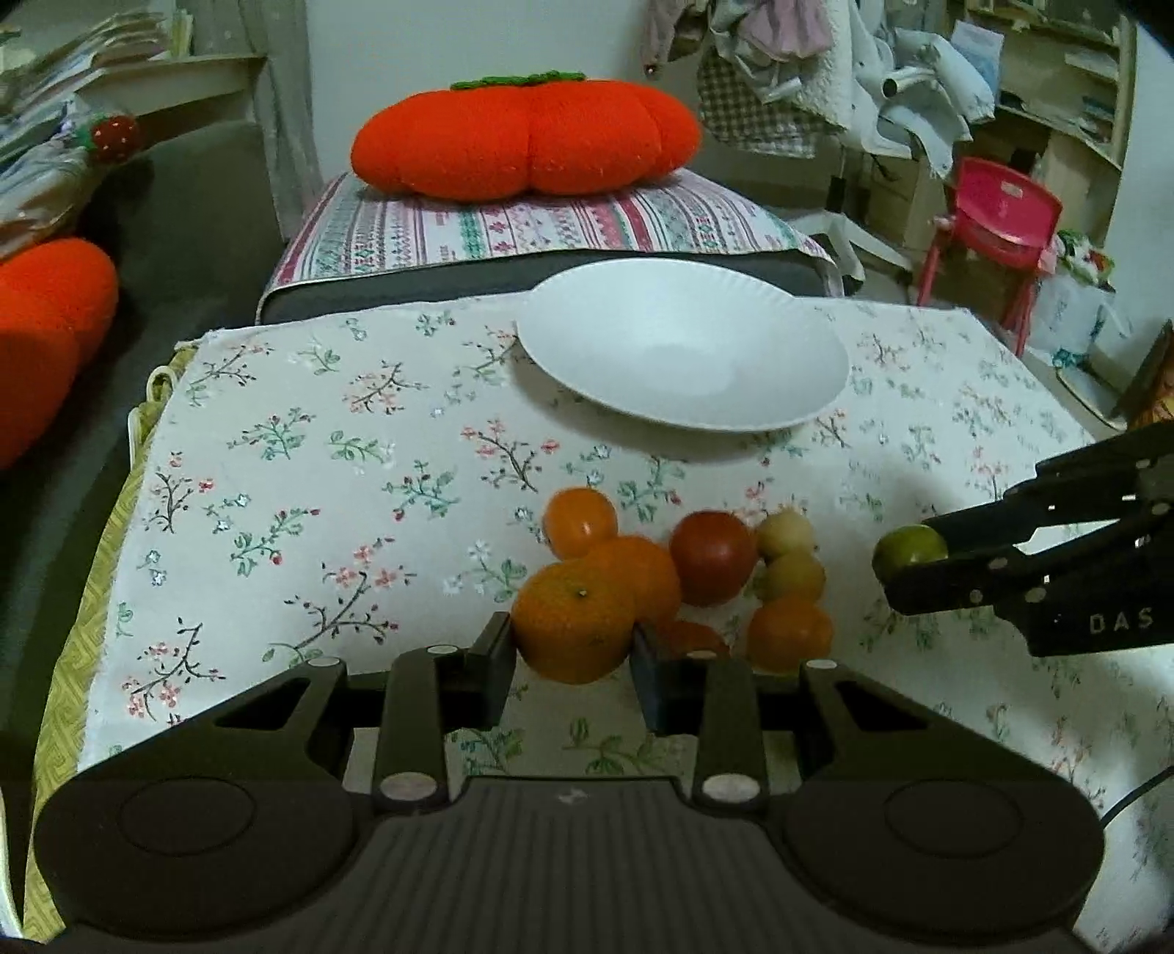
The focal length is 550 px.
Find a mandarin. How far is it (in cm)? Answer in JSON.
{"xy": [572, 617], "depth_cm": 14.4}
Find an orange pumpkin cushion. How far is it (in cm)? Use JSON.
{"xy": [560, 137], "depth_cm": 39.5}
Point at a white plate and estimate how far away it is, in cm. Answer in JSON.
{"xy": [658, 339], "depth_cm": 38.1}
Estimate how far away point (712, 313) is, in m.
0.39
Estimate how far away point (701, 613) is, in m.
0.23
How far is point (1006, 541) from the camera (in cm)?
16.7
